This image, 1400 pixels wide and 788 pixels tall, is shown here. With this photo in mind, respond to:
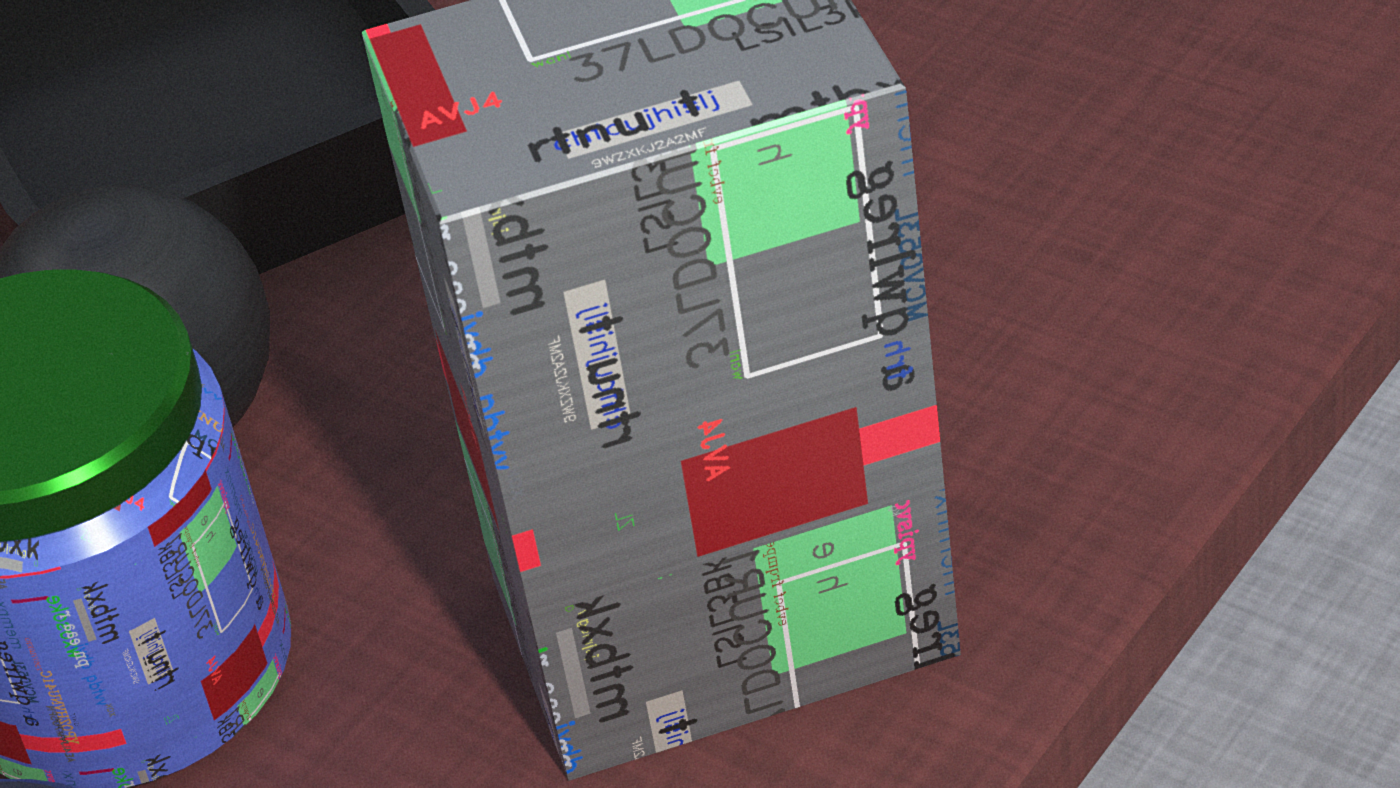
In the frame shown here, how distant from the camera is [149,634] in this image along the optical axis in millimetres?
704

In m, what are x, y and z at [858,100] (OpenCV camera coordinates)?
(0.031, -0.058, 0.621)

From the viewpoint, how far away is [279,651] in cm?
74.8

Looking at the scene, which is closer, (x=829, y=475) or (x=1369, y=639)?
(x=829, y=475)

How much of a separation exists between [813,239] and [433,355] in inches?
8.62

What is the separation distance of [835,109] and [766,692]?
0.532 ft

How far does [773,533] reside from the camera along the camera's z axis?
27.22 inches

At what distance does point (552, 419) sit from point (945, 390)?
179mm

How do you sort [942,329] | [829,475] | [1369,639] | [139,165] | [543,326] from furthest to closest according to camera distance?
[1369,639], [139,165], [942,329], [829,475], [543,326]

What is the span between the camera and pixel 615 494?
669 millimetres

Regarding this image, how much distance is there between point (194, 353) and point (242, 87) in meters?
0.221

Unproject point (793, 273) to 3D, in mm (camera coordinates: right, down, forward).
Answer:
(19, -25, 645)

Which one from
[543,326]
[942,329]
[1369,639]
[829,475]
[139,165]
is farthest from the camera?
[1369,639]

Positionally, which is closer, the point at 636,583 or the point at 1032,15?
the point at 636,583

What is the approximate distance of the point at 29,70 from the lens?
950mm

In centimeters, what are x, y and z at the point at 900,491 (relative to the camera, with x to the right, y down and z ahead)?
(4.4, 2.2, 69.5)

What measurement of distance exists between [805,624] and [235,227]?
0.230 meters

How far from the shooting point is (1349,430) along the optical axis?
1.736 meters

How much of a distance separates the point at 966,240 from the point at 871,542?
0.538 ft

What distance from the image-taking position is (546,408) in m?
0.648

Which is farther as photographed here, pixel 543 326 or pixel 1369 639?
pixel 1369 639

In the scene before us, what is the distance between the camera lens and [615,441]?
660mm

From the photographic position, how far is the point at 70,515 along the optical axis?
67.8cm
